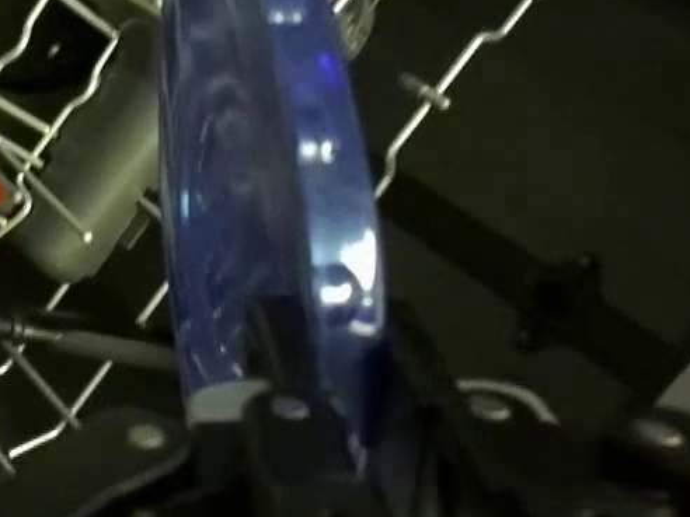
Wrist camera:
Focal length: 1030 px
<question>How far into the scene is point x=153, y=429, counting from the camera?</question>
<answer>11.9 cm.</answer>
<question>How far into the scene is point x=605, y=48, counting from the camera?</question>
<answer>39.9 cm.</answer>
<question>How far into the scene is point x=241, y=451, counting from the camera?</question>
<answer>12.3 cm.</answer>
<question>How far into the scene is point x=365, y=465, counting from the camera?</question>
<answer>15.6 cm.</answer>
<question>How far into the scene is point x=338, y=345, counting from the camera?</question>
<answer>15.0 cm.</answer>
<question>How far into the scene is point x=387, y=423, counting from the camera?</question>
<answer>15.3 cm.</answer>
